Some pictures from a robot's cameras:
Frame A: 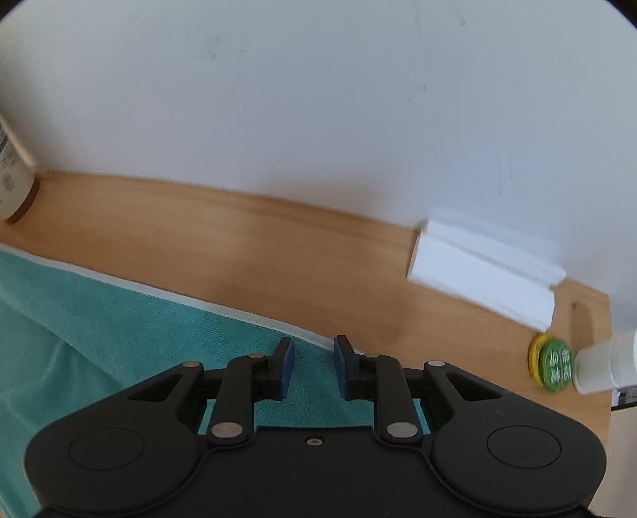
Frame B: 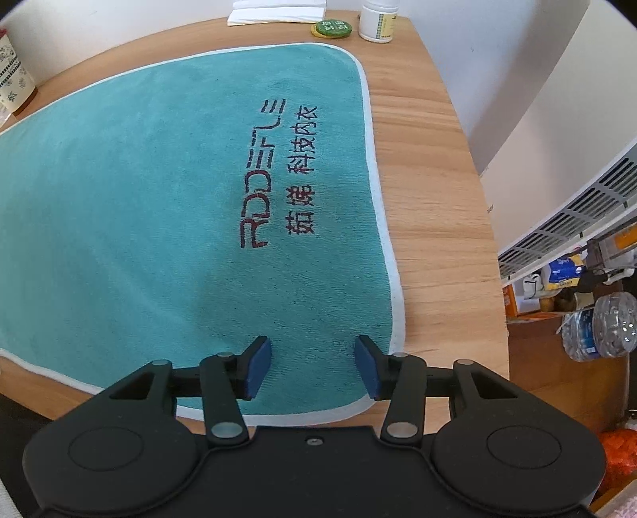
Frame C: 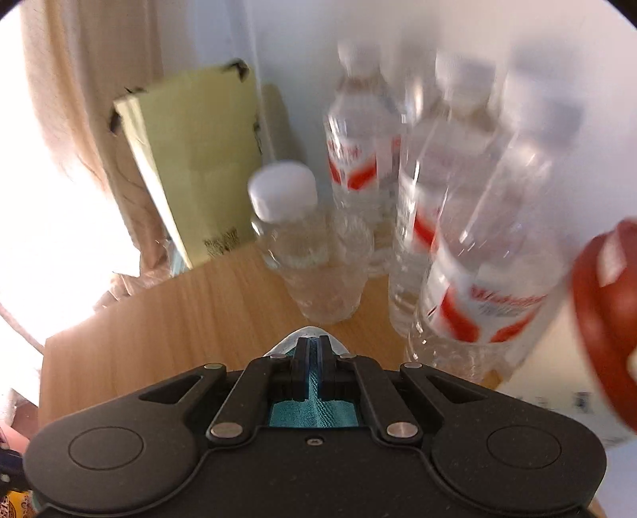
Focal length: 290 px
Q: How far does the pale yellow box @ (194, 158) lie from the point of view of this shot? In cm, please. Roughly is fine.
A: 29
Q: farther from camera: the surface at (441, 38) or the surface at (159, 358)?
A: surface at (159, 358)
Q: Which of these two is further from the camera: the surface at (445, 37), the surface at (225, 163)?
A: surface at (225, 163)
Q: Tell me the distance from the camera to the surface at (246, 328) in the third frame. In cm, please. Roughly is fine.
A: 28
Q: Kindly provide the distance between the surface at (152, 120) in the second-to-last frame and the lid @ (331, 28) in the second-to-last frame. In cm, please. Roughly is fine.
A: 23
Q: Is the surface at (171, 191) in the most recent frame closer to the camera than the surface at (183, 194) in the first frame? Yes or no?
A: No
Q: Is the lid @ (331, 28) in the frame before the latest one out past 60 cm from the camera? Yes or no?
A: No
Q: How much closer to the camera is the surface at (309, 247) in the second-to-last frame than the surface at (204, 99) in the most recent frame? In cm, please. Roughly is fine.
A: 7
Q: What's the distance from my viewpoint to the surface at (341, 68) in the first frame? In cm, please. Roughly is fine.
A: 11
